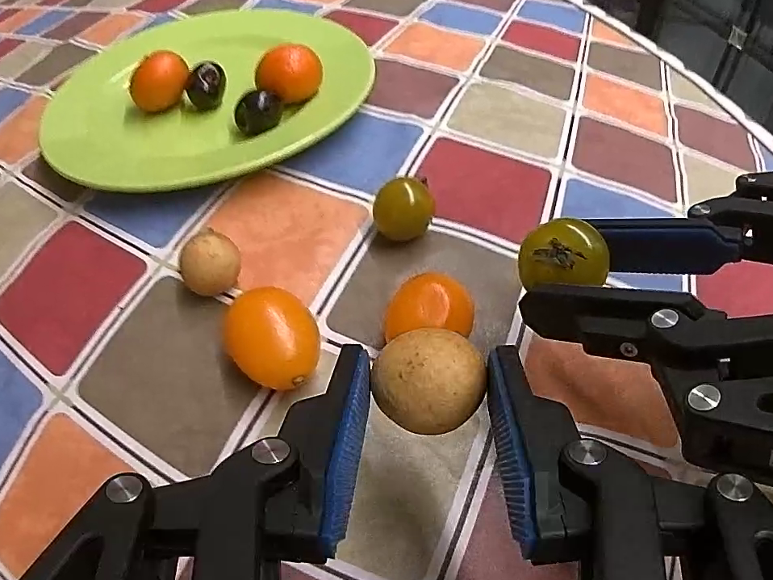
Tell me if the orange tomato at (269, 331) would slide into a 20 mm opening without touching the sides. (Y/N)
N.
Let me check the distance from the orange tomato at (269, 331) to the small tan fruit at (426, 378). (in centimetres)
Around 6.4 cm, point to point.
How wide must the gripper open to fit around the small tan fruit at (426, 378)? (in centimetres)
My estimate is 2.7 cm.
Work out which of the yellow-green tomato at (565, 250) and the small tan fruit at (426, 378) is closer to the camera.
Looks like the small tan fruit.
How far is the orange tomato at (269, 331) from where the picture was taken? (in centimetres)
Approximately 15.3 cm.
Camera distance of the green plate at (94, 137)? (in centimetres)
Roughly 24.0 cm.
